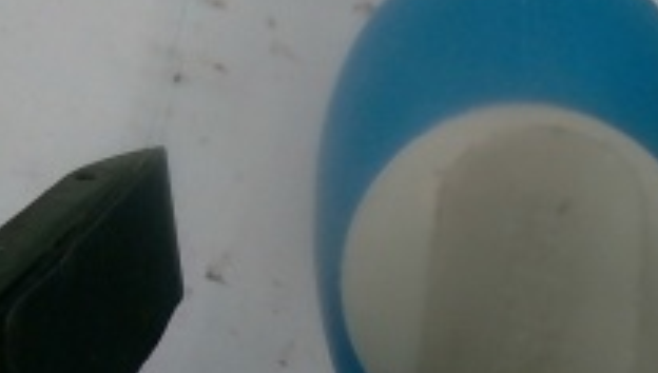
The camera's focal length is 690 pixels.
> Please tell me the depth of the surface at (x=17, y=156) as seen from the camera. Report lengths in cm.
Approximately 28.5cm
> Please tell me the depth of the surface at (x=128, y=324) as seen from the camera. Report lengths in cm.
Approximately 9.0cm
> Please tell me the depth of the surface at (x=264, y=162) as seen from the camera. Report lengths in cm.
Approximately 26.2cm
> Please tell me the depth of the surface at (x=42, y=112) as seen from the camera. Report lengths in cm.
Approximately 27.9cm
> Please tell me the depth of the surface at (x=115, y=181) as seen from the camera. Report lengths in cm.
Approximately 9.2cm
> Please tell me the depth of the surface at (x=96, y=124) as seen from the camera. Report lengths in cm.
Approximately 27.5cm
